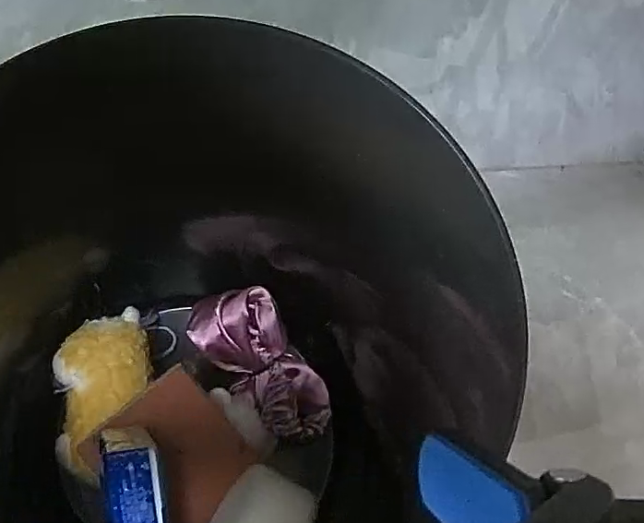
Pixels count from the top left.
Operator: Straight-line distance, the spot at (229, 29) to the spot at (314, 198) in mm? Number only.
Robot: 104
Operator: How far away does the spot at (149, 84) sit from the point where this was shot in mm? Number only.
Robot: 259
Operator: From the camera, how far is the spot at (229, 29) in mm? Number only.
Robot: 235
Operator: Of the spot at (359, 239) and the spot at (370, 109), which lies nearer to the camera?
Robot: spot at (370, 109)
